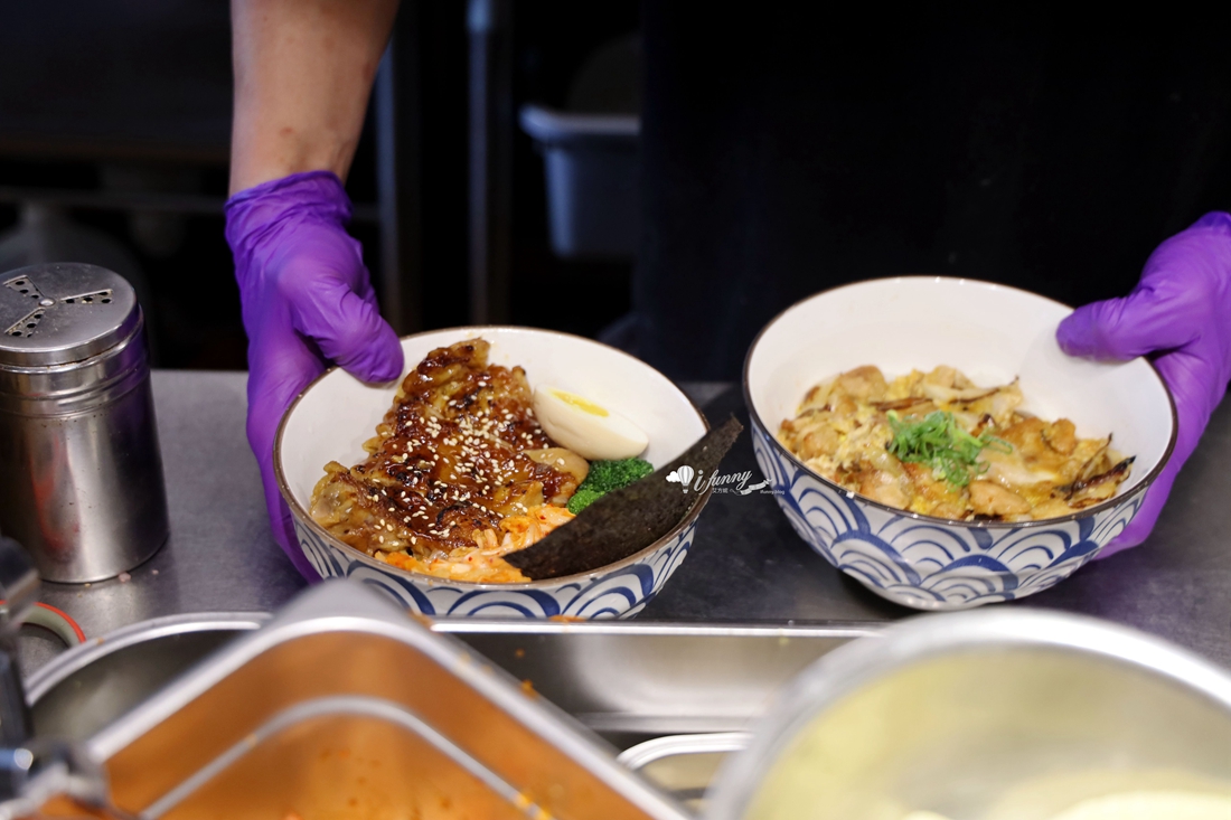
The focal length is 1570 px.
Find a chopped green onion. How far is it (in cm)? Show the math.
Location: (942, 445)
Edges: (889, 425), (1008, 451)
Apparent size = √((1008 - 889)² + (451 - 425)²) = 122 px
Actual size ≈ 5.2 cm
Depth = focal length × actual size / apparent size = 1570 × 5.2 / 122 = 66.9 cm
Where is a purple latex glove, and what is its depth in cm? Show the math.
Location: (300, 312)
Edges: (300, 571), (304, 175)
Apparent size = √((304 - 300)² + (571 - 175)²) = 396 px
Actual size ≈ 17.4 cm
Depth = focal length × actual size / apparent size = 1570 × 17.4 / 396 = 69.0 cm
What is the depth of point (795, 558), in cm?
67.9
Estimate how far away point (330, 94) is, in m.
0.766
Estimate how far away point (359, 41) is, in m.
0.772
